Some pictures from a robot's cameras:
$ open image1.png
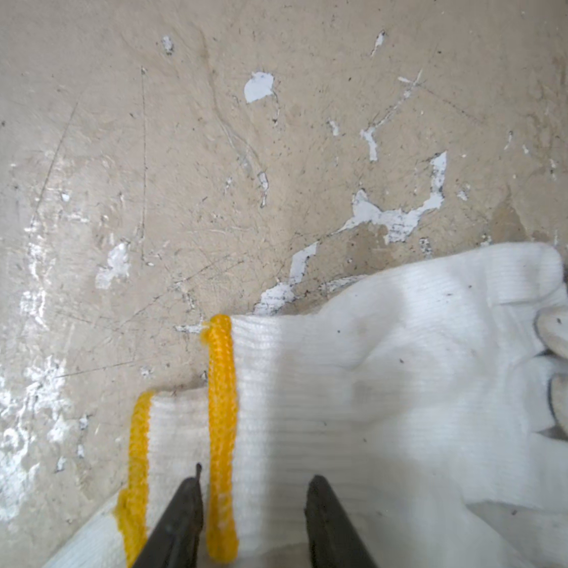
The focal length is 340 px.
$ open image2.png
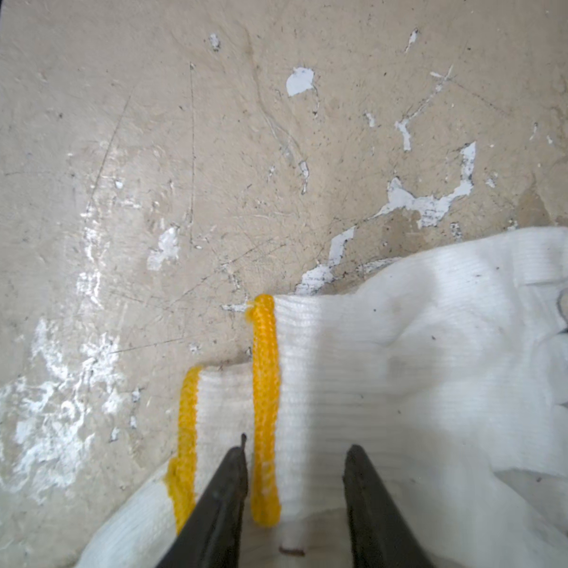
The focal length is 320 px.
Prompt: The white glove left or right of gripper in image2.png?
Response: right

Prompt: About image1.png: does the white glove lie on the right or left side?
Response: right

